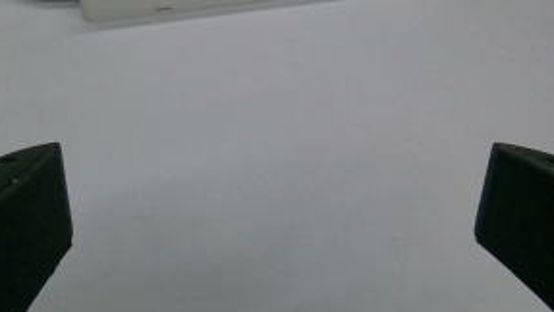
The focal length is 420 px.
Prompt: From this vantage point, how far off is the spot at pixel (136, 97)? Measure in m. Return JSON.
Response: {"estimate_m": 0.184}

Prompt: is the spot at pixel (431, 182) further away than 0.1 m from cam
Return JSON.
Response: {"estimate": true}

Prompt: For this image, determine the depth of the spot at pixel (236, 218). Measure in m. Return JSON.
Response: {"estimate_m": 0.158}

Prompt: Compute the depth of the spot at pixel (464, 99) in camera coordinates. Measure in m. Return JSON.
Response: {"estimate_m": 0.220}

